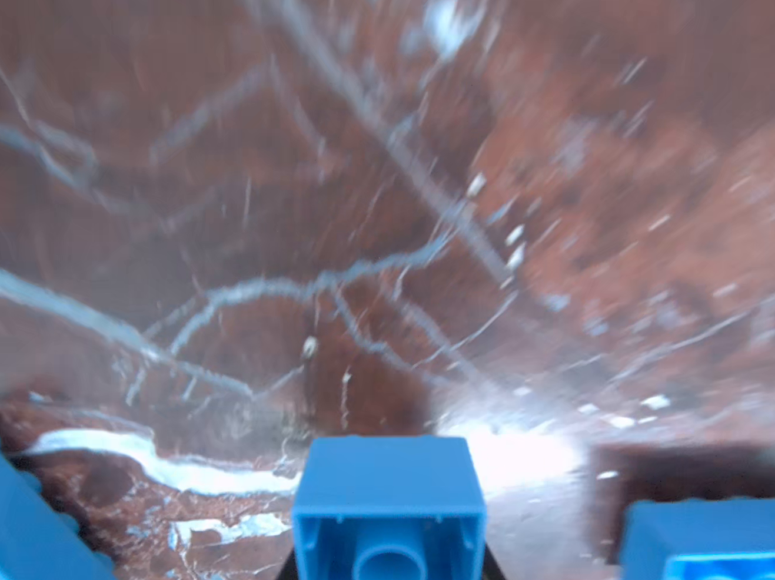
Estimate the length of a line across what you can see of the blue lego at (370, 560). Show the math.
Actual size ≈ 3.2 cm
Endpoints: (296, 560), (482, 560)
Apparent size = 482 − 296 = 186 px
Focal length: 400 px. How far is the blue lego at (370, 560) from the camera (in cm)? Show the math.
Depth = focal length × actual size / apparent size = 400 × 3.2 / 186 = 6.9 cm
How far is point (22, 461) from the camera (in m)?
0.115
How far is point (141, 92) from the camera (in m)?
0.090
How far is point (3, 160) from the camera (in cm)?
9.3
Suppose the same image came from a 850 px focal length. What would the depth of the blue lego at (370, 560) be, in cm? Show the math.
Depth = focal length × actual size / apparent size = 850 × 3.2 / 186 = 14.6 cm
